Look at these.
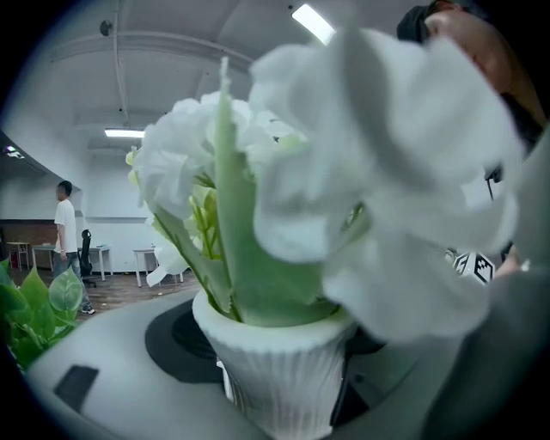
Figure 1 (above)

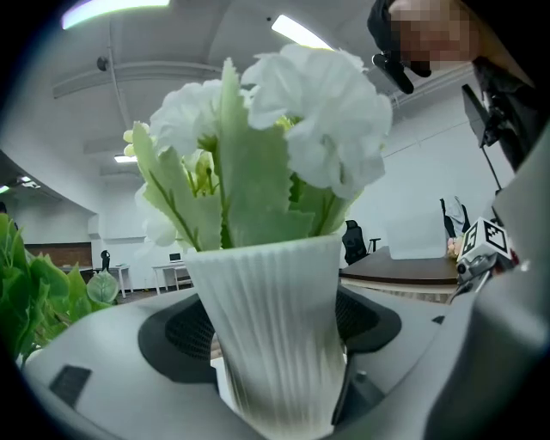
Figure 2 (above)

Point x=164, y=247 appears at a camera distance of 9.3 feet.
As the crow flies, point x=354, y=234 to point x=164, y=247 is 15.3 feet.
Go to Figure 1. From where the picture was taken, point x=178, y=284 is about 7.0 feet away.
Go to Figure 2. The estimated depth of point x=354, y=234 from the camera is 7.7 feet.
